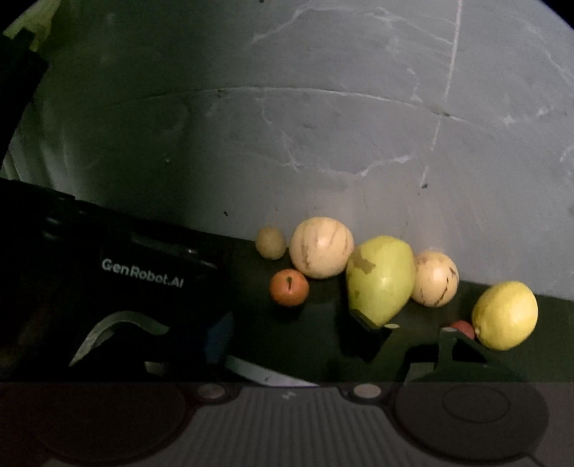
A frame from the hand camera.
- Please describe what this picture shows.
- Several rounded, fruit-like objects in tan, yellow-green and reddish-orange rest on a dark surface before a grey, marked wall, with black gripper parts in the foreground.
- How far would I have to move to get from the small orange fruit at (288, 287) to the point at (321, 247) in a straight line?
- about 3.2 cm
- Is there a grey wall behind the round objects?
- Yes, there is.
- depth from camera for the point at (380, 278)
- about 14.4 cm
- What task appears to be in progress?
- A gripper appears to be approaching a group of fruit-like objects, possibly to pick one up.
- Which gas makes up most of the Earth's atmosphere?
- Nitrogen
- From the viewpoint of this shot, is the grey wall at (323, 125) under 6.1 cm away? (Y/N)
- N
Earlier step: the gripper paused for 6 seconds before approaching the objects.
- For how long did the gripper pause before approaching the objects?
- 6 seconds
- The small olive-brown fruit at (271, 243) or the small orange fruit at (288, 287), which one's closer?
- the small orange fruit
